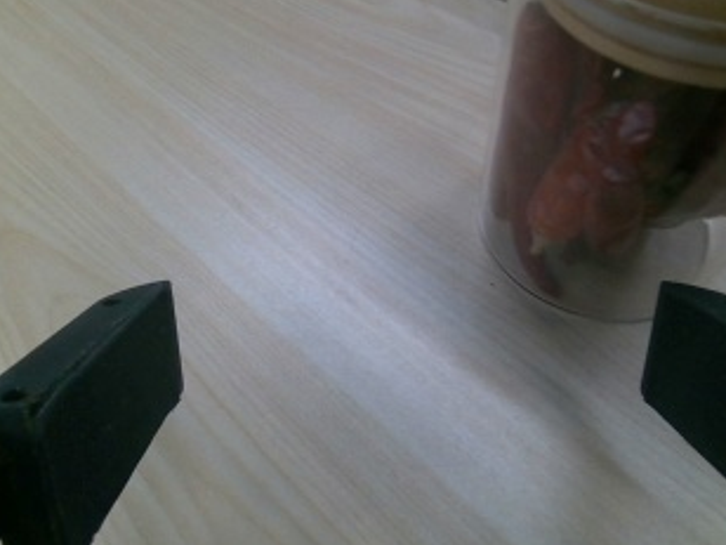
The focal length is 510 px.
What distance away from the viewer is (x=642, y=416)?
11.7cm

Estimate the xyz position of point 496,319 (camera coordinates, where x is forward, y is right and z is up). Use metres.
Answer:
(0.133, 0.034, -0.012)

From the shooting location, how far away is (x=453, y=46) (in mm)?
189

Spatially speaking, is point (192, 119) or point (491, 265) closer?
point (491, 265)

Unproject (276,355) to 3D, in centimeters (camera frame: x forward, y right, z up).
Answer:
(13.3, -2.2, -2.1)

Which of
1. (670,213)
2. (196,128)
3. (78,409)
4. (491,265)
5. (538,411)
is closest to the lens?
(78,409)

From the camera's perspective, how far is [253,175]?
166 millimetres

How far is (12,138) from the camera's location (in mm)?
187

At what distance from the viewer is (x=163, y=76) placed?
0.645 ft

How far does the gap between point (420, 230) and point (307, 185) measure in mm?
39

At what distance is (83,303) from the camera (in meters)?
0.147

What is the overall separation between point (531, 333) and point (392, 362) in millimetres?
36

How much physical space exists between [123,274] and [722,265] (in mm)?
163

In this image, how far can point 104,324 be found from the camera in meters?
0.074

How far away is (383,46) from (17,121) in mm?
141

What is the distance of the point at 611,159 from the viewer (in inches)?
3.55

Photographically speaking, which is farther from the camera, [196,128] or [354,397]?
[196,128]

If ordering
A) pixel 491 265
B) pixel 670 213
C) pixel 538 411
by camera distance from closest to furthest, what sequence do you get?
1. pixel 670 213
2. pixel 538 411
3. pixel 491 265

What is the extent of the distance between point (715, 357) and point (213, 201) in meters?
0.136

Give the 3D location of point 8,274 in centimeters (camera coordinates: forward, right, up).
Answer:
(15.5, -10.8, -0.1)

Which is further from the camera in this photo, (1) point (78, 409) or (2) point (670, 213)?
(2) point (670, 213)

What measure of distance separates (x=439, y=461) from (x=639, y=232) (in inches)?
2.55

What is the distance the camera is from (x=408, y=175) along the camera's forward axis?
160 millimetres
